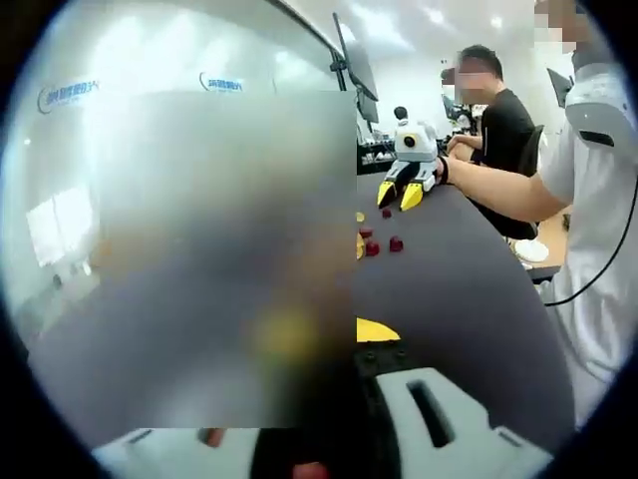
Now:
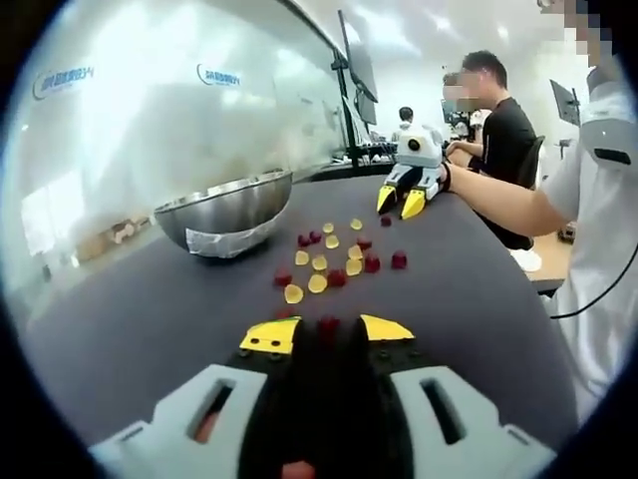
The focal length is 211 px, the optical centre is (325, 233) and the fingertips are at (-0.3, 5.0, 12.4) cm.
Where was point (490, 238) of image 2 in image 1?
[485, 225]
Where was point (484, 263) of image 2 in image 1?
[480, 252]
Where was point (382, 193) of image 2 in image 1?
[382, 188]
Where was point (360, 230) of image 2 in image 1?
[363, 221]
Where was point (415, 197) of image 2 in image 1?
[412, 189]
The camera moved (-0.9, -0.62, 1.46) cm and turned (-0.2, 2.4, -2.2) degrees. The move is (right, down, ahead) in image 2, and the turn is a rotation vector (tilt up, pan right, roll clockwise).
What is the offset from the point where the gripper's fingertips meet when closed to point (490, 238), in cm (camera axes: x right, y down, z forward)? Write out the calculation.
Same point in image 1: (485, 225)
Lens distortion: too large to triangulate
Depth: about 19.5 cm
Right of the camera: about 19.8 cm
Down from the camera: about 0.6 cm
Offset = (right, down, depth) - fingertips = (19.8, 0.6, 19.5) - (-0.3, 5.0, 12.4) = (20.1, -4.4, 7.1) cm
Would the fingertips close on that exact spot? no
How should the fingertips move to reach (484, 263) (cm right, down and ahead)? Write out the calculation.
Same point in image 1: (480, 252)
Lens distortion: too large to triangulate
Depth: about 15.5 cm
Right of the camera: about 15.0 cm
Down from the camera: about 2.9 cm
Offset = (right, down, depth) - fingertips = (15.0, 2.9, 15.5) - (-0.3, 5.0, 12.4) = (15.3, -2.1, 3.1) cm
Would the fingertips close on that exact spot? no
